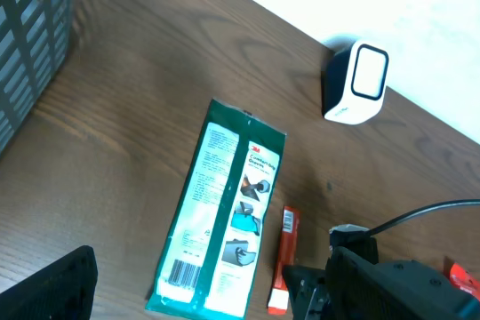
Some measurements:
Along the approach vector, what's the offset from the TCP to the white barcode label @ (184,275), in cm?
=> About 19.4 centimetres
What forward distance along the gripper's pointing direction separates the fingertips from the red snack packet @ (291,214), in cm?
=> About 29.9 centimetres
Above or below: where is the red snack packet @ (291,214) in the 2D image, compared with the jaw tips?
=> Above
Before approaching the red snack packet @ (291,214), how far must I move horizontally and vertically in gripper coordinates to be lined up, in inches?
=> Right 5.0 inches / down 8.0 inches
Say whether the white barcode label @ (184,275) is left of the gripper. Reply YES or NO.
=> YES
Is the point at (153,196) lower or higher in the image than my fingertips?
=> Higher
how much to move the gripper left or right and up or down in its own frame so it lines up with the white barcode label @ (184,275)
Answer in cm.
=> Left 3.2 centimetres / down 21.9 centimetres
